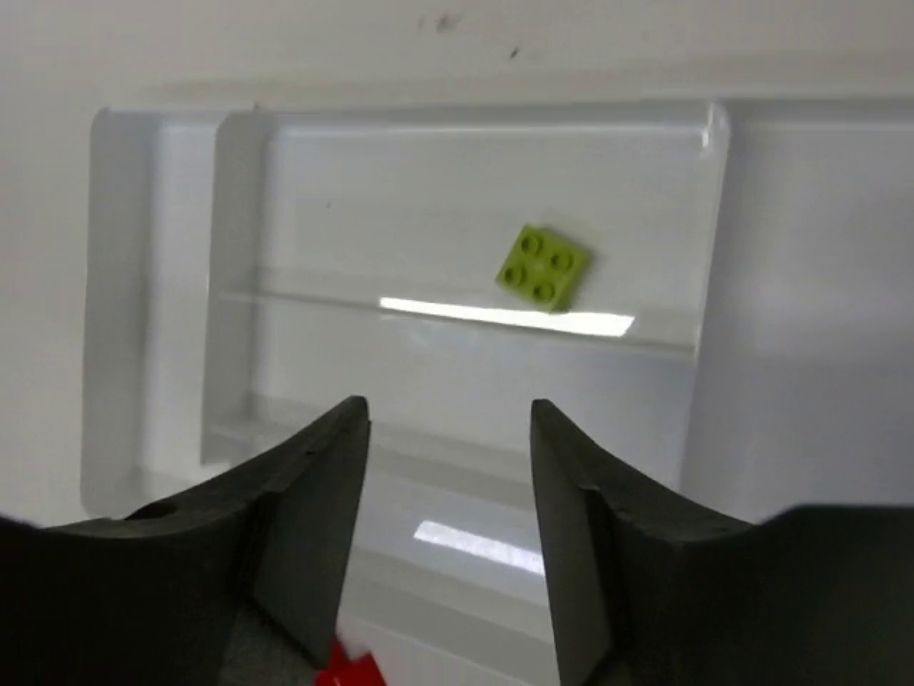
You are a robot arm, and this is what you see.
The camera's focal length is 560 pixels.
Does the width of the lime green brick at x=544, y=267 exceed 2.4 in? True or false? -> false
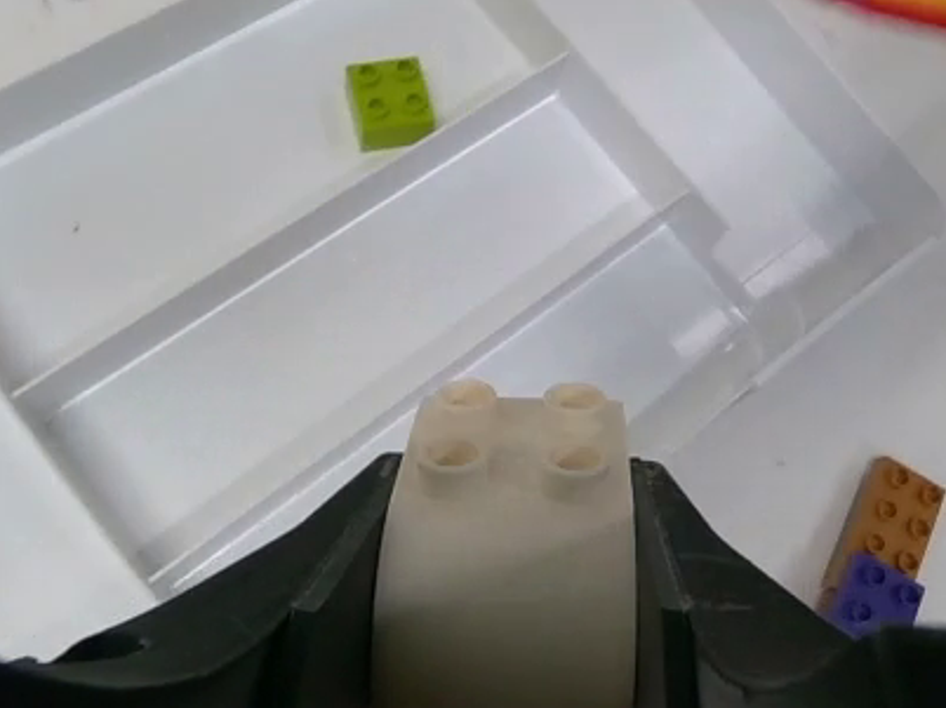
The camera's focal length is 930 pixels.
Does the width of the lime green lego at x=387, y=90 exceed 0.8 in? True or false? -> true
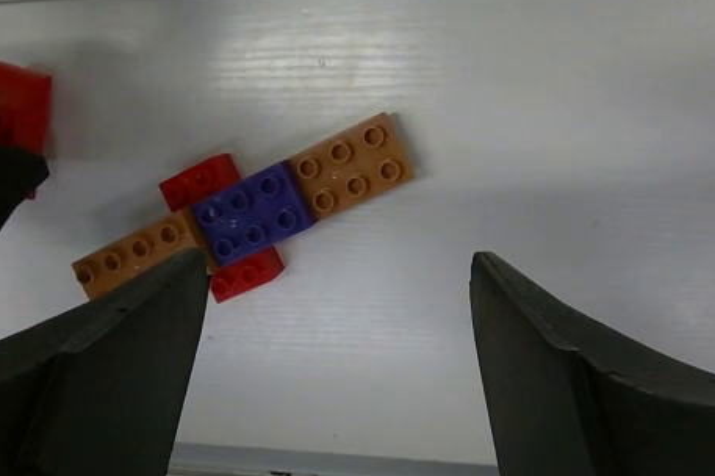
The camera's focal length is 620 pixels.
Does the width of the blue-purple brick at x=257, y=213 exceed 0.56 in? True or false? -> true
